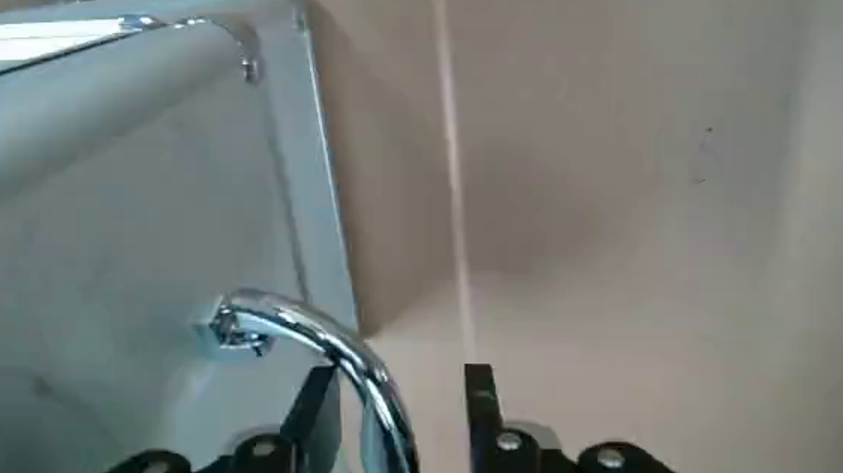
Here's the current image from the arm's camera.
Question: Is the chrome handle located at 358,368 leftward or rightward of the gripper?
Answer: left

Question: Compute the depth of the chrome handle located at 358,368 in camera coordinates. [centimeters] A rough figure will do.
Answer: 15

